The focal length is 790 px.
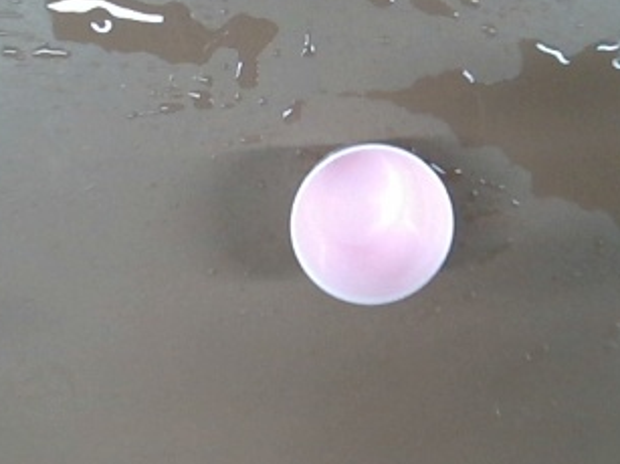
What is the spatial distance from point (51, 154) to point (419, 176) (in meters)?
0.21

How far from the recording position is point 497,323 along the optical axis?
18.69 inches

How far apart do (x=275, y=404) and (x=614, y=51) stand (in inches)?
11.13

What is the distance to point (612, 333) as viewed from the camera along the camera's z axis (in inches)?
18.85

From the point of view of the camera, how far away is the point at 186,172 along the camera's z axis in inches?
17.54

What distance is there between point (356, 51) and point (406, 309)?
0.15m

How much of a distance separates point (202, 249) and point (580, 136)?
0.22m

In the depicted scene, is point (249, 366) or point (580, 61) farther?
point (249, 366)

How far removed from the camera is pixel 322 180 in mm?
403

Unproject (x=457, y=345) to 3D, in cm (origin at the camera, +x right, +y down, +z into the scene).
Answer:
(9.0, 7.0, 47.7)

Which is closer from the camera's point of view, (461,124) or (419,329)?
(461,124)

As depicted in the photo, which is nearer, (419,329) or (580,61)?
(580,61)

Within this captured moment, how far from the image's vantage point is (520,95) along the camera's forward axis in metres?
0.44

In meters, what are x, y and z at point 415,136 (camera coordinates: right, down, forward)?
(0.059, -0.053, 0.445)

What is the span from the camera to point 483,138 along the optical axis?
447 mm

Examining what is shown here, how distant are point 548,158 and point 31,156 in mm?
292

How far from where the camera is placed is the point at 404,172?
15.36 inches

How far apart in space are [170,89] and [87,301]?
0.13 m

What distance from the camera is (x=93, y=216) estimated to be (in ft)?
1.48

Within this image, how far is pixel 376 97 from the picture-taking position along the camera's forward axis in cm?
43.9

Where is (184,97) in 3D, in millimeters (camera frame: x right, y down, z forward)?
(-69, -73, 436)
